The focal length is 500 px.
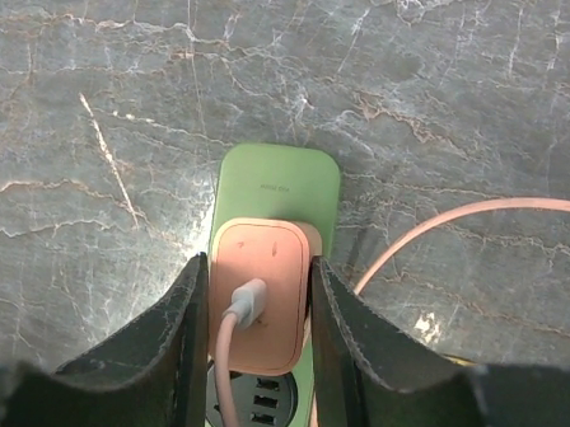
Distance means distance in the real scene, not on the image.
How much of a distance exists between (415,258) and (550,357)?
6.4cm

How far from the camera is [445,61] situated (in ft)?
0.662

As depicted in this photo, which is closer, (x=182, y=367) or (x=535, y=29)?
(x=182, y=367)

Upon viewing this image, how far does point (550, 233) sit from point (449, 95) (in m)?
0.067

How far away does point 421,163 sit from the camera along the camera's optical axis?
20.4 centimetres

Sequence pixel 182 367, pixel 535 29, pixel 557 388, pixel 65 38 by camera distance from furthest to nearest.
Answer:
pixel 65 38
pixel 535 29
pixel 182 367
pixel 557 388

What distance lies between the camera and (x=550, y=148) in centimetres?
19.7

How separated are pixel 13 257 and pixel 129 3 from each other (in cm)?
12.9

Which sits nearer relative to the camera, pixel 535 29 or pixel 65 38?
pixel 535 29

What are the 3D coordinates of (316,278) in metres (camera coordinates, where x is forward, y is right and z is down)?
(0.133, 0.008, 0.017)

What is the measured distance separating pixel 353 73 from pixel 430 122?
0.038m

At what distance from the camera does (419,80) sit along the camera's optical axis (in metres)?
0.203

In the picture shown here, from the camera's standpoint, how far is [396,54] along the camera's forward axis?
0.670 feet

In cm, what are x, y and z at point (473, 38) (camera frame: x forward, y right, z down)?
(20.0, 7.6, -7.1)

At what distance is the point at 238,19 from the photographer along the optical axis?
213mm

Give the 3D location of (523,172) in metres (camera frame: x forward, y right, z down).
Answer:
(0.199, 0.094, -0.016)

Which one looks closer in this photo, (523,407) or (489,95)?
(523,407)

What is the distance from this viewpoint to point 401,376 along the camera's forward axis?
0.069 metres

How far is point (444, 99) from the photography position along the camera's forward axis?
20.2 centimetres

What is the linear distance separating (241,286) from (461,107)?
12.3 centimetres

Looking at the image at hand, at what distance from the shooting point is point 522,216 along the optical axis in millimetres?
199

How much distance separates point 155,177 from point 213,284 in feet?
0.309

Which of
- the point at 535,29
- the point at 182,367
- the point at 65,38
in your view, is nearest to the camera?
the point at 182,367
